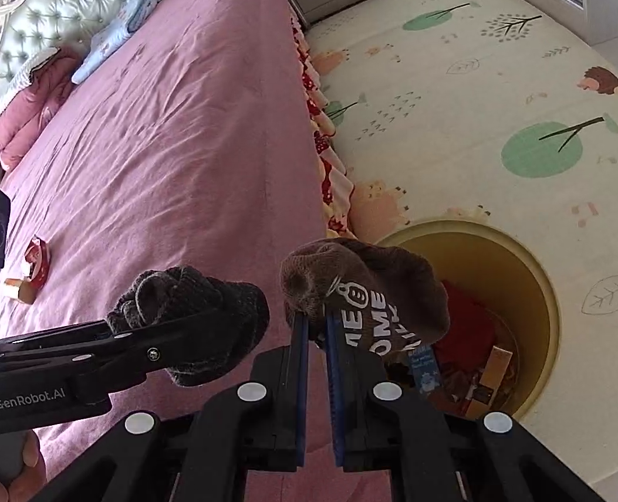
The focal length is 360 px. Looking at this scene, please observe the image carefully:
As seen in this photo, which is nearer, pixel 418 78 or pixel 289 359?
pixel 289 359

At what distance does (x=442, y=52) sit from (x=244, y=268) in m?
1.054

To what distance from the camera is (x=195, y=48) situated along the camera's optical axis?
19.62 inches

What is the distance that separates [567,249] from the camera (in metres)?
0.567

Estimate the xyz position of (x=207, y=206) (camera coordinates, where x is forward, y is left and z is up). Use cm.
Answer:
(30.5, 8.9, 3.8)

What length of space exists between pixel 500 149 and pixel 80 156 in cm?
88.7

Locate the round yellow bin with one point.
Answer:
[539,282]

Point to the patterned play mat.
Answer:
(520, 84)

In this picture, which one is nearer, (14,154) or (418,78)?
(418,78)

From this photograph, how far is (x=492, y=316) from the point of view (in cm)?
53.7

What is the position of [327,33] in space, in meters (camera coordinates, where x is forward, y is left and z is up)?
(1.362, -0.077, 0.945)

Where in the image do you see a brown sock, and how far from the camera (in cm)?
(368, 289), 12.9 cm

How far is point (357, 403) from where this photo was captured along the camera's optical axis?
0.260 feet

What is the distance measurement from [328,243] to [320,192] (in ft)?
1.341

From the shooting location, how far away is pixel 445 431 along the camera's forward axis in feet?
0.213

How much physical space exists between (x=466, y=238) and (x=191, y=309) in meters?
0.373

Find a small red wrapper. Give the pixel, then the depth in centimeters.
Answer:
(37, 257), 38.0 centimeters

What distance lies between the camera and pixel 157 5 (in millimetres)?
1288

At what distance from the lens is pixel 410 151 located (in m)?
0.859

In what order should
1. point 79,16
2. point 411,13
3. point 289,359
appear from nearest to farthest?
point 289,359 → point 411,13 → point 79,16

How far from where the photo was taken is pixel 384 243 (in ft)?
1.499
